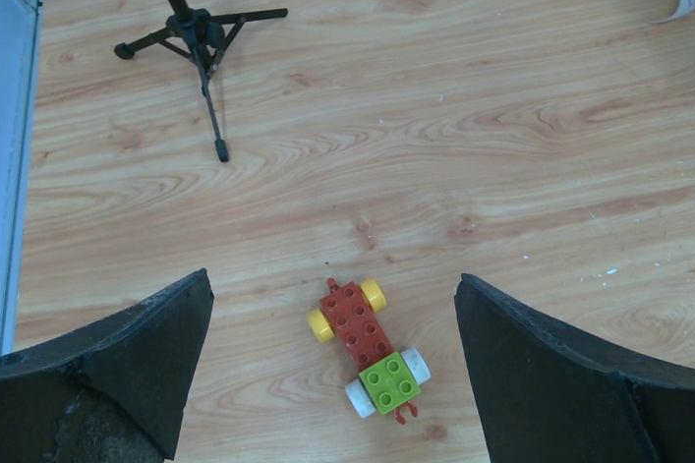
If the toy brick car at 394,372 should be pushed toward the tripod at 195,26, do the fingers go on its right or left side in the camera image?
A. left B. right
B

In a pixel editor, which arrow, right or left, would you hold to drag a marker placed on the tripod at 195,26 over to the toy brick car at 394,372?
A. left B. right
B

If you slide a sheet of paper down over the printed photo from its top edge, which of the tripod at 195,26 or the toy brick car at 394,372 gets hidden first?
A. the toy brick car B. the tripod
B

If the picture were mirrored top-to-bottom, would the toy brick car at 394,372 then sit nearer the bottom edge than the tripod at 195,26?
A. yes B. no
B

